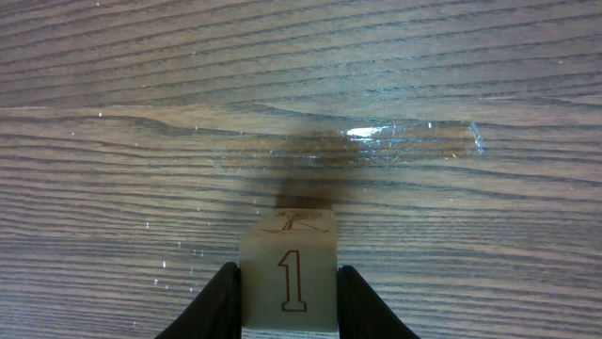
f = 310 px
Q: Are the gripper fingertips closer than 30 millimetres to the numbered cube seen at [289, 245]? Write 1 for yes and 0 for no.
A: 1
